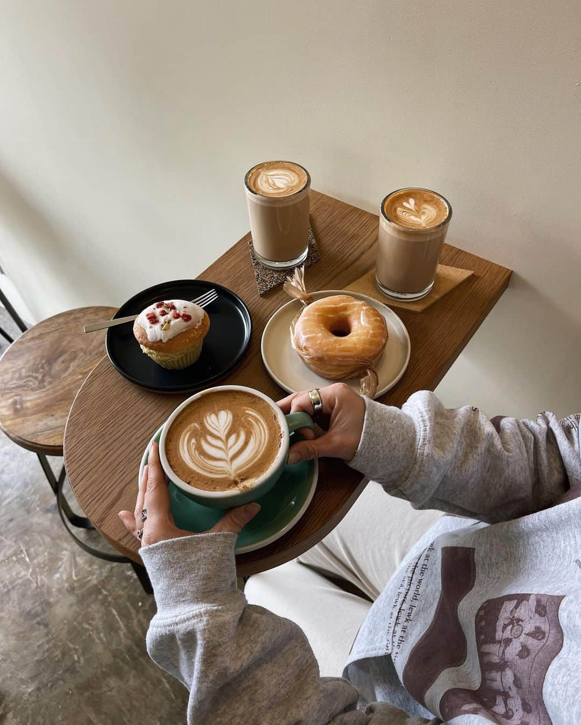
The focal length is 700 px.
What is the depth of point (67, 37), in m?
1.02
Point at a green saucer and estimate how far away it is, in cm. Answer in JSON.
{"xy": [270, 511], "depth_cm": 62.6}
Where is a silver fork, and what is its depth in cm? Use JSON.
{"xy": [130, 318], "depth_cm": 76.9}
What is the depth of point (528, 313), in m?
0.84
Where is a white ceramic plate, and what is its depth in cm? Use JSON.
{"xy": [305, 376], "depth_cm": 71.5}
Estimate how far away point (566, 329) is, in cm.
82.4
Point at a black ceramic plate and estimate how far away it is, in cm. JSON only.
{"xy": [212, 349], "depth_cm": 75.5}
